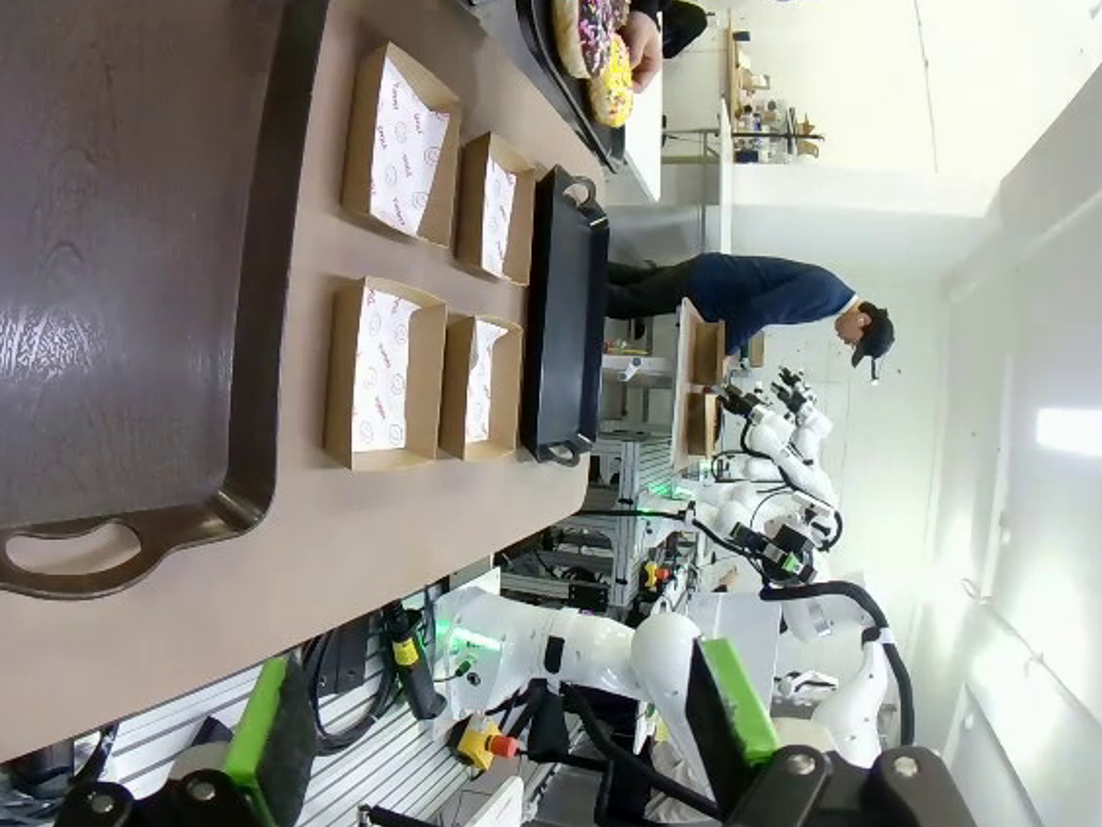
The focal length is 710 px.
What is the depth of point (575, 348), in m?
1.03
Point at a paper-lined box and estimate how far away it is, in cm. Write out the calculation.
Location: (381, 421)
Edge pixels: (377, 469), (393, 282)
Apparent span = √((393 - 377)² + (469 - 282)²) = 188 px
True span ≈ 15.8 cm
Distance from the camera = focal length × true span / apparent span = 710 × 15.8 / 188 = 59.7 cm
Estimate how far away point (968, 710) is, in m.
3.30
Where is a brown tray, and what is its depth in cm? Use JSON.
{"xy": [108, 98], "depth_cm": 29.7}
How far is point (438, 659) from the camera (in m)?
1.02
